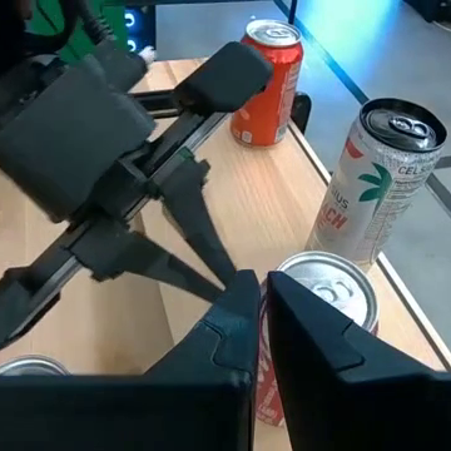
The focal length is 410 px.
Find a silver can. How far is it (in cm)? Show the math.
Position in the image: (397, 135)
Endpoints: (338, 167), (412, 196)
Span in the image = sqrt((412 - 338)^2 + (196 - 167)^2) = 79 px
Real span: about 5.0 cm
Distance = focal length * real span / span in the image = 410 * 5.0 / 79 = 25.9 cm
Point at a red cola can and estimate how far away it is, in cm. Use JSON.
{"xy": [332, 277], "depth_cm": 21.3}
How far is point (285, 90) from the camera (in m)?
0.411
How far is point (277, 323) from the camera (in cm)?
9.1
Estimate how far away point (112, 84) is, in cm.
13.2
